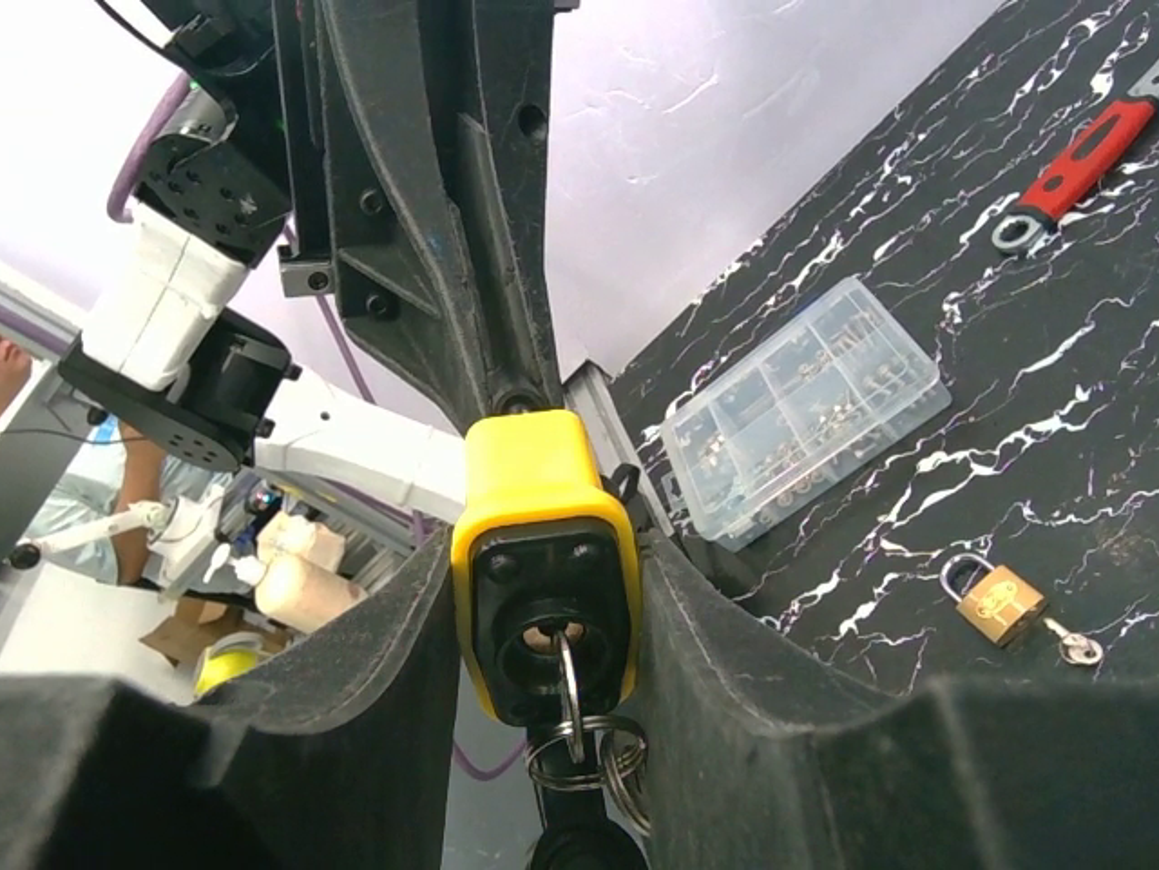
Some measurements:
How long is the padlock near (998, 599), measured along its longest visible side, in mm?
62
